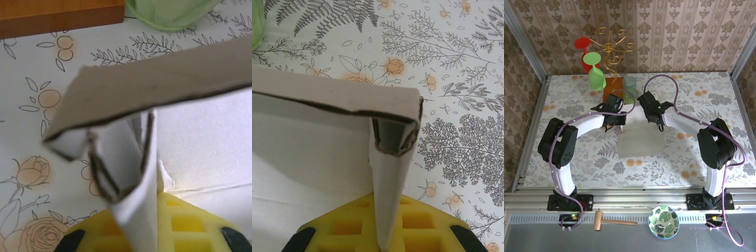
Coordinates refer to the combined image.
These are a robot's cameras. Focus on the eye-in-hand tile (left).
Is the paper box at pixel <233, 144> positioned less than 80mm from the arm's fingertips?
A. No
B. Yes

B

